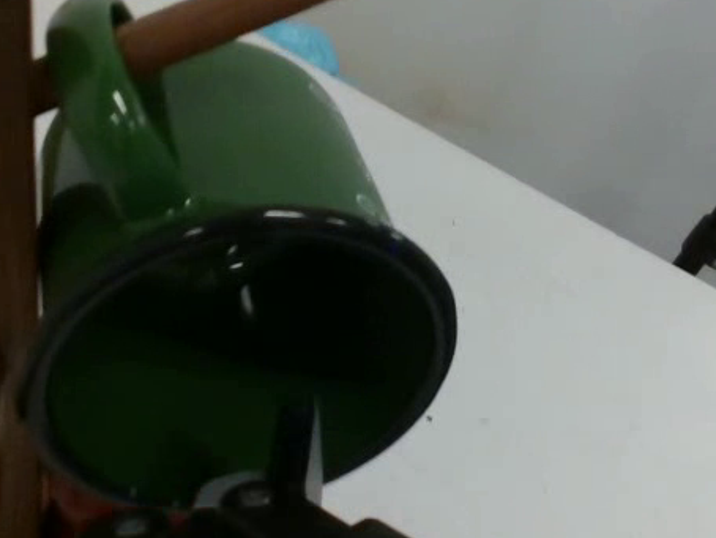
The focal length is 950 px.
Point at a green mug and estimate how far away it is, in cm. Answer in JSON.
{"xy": [232, 280], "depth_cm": 24.6}
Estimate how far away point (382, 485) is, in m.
0.439
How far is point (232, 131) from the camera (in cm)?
19.3
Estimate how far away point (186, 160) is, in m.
0.183
